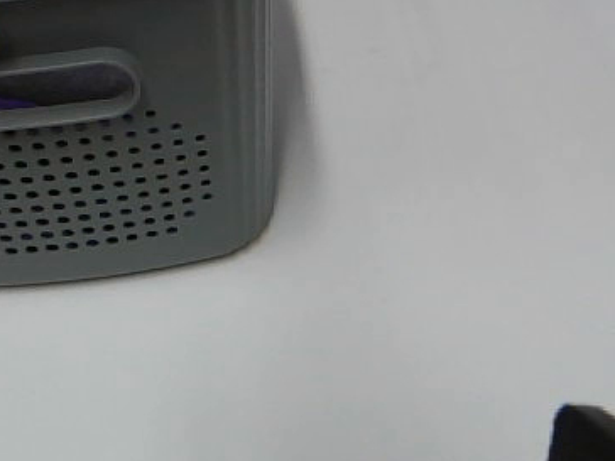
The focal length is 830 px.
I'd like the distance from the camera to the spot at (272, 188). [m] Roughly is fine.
It's roughly 0.46 metres from the lens.
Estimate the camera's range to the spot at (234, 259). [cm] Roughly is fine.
Its depth is about 45 centimetres.
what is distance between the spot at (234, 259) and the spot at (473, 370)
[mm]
Looks like 136 millimetres.
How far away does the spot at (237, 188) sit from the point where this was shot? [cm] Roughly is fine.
It's roughly 40 centimetres from the lens.
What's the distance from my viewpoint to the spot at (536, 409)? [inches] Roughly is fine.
I'd say 15 inches.
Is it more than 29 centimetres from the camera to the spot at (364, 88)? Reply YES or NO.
YES
